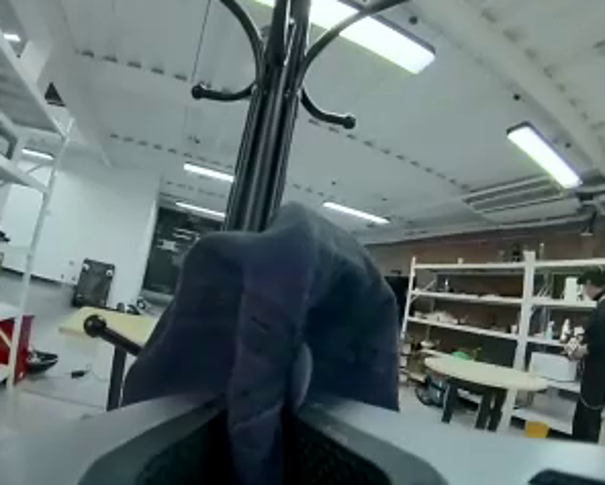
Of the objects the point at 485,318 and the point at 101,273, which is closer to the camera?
the point at 485,318

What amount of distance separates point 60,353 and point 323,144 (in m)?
3.544

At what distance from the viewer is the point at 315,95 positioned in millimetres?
2612

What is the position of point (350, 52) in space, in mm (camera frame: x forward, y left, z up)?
(2038, -383, 1364)

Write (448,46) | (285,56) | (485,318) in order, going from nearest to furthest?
(285,56)
(448,46)
(485,318)

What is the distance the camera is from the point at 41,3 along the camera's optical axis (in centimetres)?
129.6

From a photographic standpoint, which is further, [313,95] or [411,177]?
[411,177]

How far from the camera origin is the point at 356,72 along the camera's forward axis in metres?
2.245

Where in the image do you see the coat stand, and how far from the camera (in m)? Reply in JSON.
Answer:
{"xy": [283, 46], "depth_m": 0.321}

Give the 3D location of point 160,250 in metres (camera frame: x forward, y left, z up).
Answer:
(4.629, 2.291, -0.137)

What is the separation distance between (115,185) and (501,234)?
18.923 feet

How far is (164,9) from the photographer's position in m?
1.704

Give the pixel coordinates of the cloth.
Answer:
(274,322)

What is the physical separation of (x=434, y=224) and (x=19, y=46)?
5.824m

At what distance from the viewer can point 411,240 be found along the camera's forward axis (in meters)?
5.093

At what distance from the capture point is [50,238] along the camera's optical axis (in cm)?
398.2

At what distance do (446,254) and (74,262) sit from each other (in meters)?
5.861

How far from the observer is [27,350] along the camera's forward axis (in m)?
1.611

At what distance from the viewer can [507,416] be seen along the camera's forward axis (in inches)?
112.26
